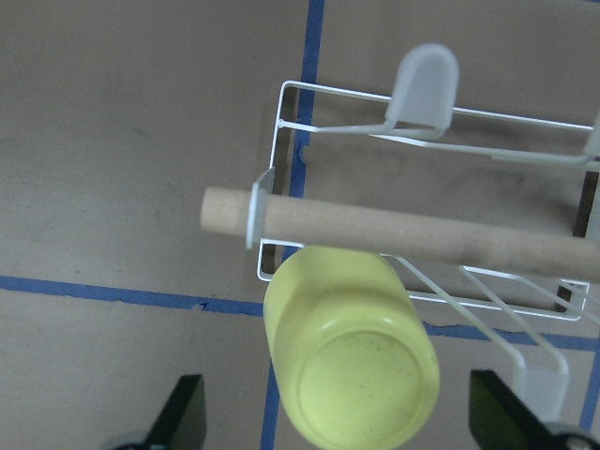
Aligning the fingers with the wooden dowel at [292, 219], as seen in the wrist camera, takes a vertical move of six centimetres up.
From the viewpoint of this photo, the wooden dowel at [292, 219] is thirteen centimetres away.
